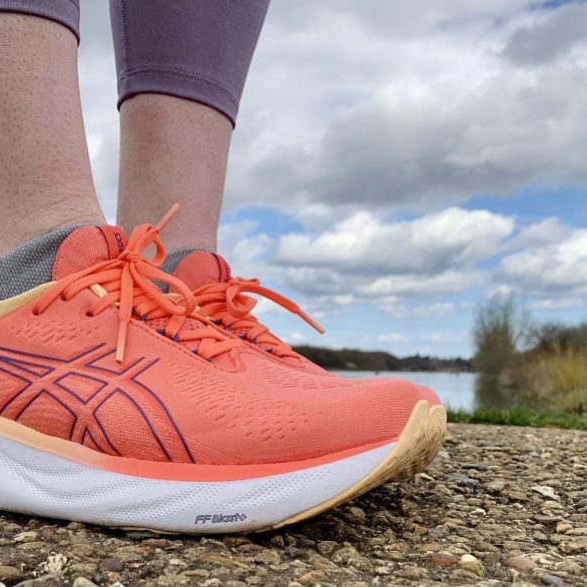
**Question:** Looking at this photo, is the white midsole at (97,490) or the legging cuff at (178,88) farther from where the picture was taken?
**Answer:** the legging cuff

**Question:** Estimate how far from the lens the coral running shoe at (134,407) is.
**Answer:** ~0.489m

